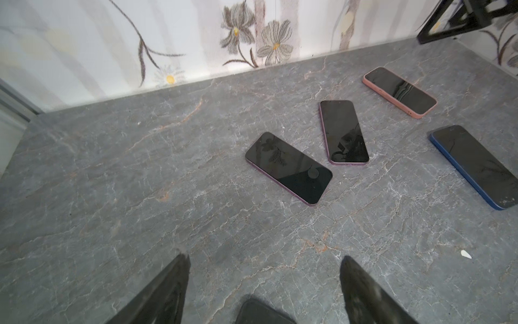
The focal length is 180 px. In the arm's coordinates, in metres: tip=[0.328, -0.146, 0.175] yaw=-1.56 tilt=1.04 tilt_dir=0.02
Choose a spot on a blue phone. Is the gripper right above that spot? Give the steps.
Blue phone: at (466, 150)
Where the gripper would land: (263, 276)
Error right in the image ≈ 0.362 m
Error up in the image ≈ 0.177 m
Image right, in the arm's axes = (cos(yaw), sin(yaw)) = (cos(-1.56), sin(-1.56)) = (0.011, -1.000)
Image up, in the arm's axes = (-sin(yaw), cos(yaw)) = (1.000, 0.011)
Move = error right × image right + error up × image up = 0.362 × (0.011, -1.000) + 0.177 × (1.000, 0.011) = (0.181, -0.360) m
Goal = tip + move = (0.328, -0.146) + (0.181, -0.360) = (0.509, -0.506) m
Distance to move = √(0.181² + (-0.360)²) = 0.403 m
Lined up (within 0.02 m)? 0.403 ≥ 0.02, so no
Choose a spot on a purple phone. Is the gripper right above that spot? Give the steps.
Purple phone: at (292, 169)
Where the gripper would land: (263, 276)
Error right in the image ≈ 0.049 m
Error up in the image ≈ 0.145 m
Image right, in the arm's axes = (cos(yaw), sin(yaw)) = (cos(-1.56), sin(-1.56)) = (0.011, -1.000)
Image up, in the arm's axes = (-sin(yaw), cos(yaw)) = (1.000, 0.011)
Move = error right × image right + error up × image up = 0.049 × (0.011, -1.000) + 0.145 × (1.000, 0.011) = (0.146, -0.047) m
Goal = tip + move = (0.328, -0.146) + (0.146, -0.047) = (0.474, -0.193) m
Distance to move = √(0.146² + (-0.047)²) = 0.153 m
Lined up (within 0.02 m)? 0.153 ≥ 0.02, so no
